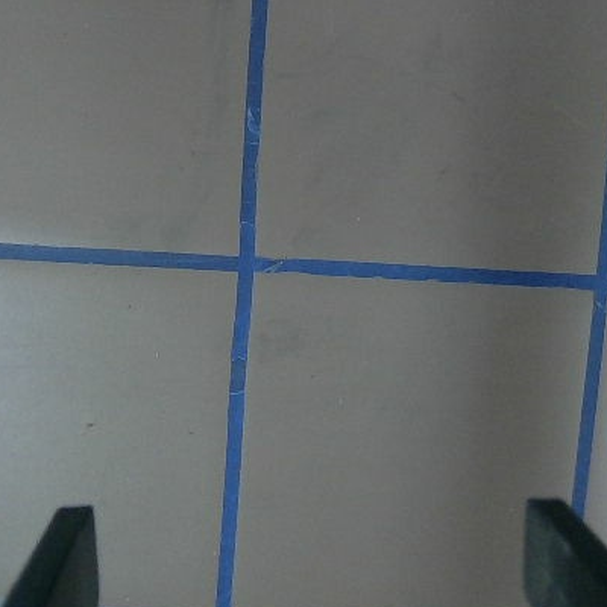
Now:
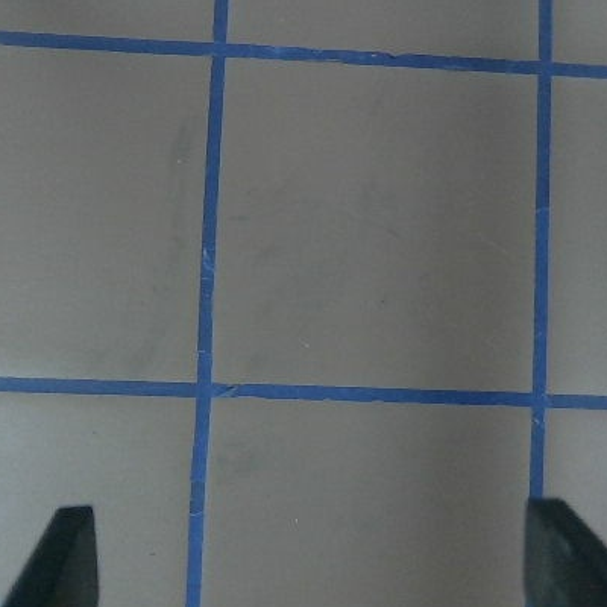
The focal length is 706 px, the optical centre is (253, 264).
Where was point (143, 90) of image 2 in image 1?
out of view
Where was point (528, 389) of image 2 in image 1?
[592, 271]
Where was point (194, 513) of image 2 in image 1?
[234, 392]
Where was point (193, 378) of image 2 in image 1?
[235, 251]
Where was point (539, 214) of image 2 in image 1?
out of view
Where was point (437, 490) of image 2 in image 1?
[489, 374]
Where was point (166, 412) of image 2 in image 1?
[205, 286]
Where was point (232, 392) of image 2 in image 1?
[277, 267]
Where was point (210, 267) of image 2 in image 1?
[255, 130]
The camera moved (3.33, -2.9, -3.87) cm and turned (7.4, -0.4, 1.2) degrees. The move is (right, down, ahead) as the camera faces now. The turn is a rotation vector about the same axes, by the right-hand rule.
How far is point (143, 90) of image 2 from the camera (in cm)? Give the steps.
Same point in image 1: out of view, so can't triangulate
Estimated depth ≈ 49.5 cm
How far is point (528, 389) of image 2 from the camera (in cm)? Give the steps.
Same point in image 1: (592, 271)
Lens distortion: small
With the camera's turn undone = (592, 271) rotated by (-7.4, 0.4, -1.2) degrees = (602, 356)
Disparity in x = 602 − 528 = 74 px
Pixels from centre = 602 − 253 = 349 px
Depth = (focal length × move right − pixels from centre × move ahead) ÷ disparity = (706 × 3.33 − 349 × (-3.87)) ÷ 74 = (2350.98 − (-1350.63)) ÷ 74 = 3701.61 ÷ 74 = 50.0 cm
